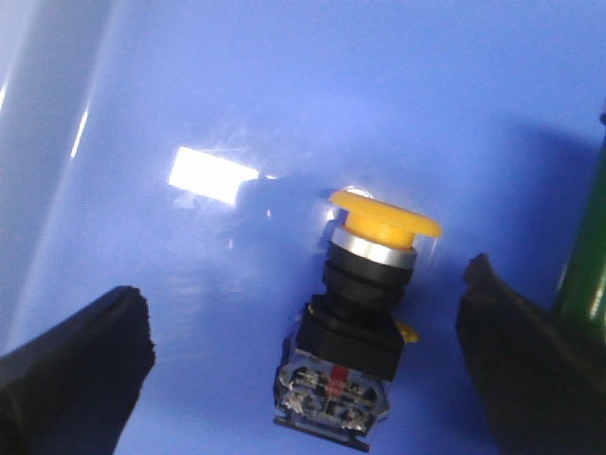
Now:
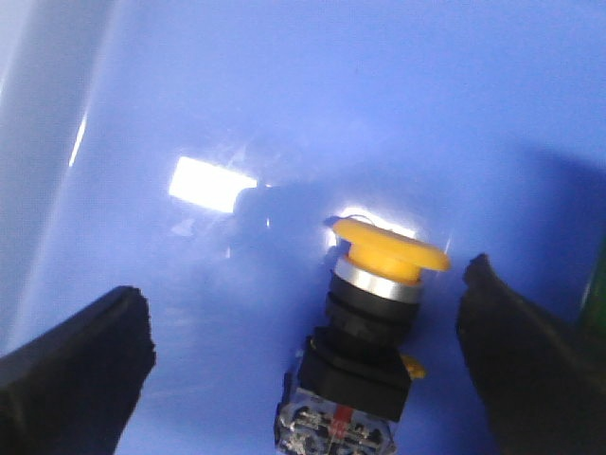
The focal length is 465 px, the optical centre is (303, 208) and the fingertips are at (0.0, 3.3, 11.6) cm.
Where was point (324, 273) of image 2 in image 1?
[322, 245]
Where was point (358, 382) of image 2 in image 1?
[353, 343]
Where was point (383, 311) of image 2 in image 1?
[377, 276]
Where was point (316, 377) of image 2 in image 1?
[314, 339]
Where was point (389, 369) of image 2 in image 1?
[383, 331]
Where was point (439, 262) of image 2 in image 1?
[431, 227]
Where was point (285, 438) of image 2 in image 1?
[284, 398]
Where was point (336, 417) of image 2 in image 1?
[333, 377]
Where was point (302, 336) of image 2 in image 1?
[300, 305]
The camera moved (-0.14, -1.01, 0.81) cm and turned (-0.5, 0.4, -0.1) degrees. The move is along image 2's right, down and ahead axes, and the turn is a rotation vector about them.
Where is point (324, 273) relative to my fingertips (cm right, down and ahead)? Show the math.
Match in image 1: (322, 245)
Lens distortion: small
Corrected for the turn = (322, 245) rotated by (0.5, -0.4, 0.1) degrees = (319, 241)
Disparity in y = 241 - 273 = -32 px
Pixels from centre = 241 - 208 = 33 px
Depth = (focal length * move down - pixels from centre * move ahead) / disparity = (465 * (-1.01) - 33 * 0.81) / (-32) = (-469.65 - 26.73) / (-32) = -496.38 / (-32) = 15.5 cm
Right of the camera = (x - centre x) * depth / focal length = (324 - 303) * 15.5 / 465 = 0.7 cm
Down from the camera = (y - centre y) * depth / focal length = (273 - 208) * 15.5 / 465 = 2.2 cm
From the fingertips = (right, down, depth) - fingertips = (0.7, 2.2, 15.5) - (0.0, 3.3, 11.6) = (0.7, -1.1, 3.9) cm
Between the fingers? no
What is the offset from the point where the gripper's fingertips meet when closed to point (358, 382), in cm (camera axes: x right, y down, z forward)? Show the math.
Match in image 1: (353, 343)
Lens distortion: small
Corrected for the turn = (353, 343) rotated by (0.5, -0.4, 0.1) degrees = (349, 339)
Disparity in y = 339 - 382 = -43 px
Pixels from centre = 339 - 208 = 131 px
Depth = (focal length * move down - pixels from centre * move ahead) / disparity = (465 * (-1.01) - 131 * 0.81) / (-43) = (-469.65 - 106.11) / (-43) = -575.76 / (-43) = 13.4 cm
Right of the camera = (x - centre x) * depth / focal length = (358 - 303) * 13.4 / 465 = 1.6 cm
Down from the camera = (y - centre y) * depth / focal length = (382 - 208) * 13.4 / 465 = 5.0 cm
From the fingertips = (right, down, depth) - fingertips = (1.6, 5.0, 13.4) - (0.0, 3.3, 11.6) = (1.6, 1.7, 1.8) cm
Between the fingers? no
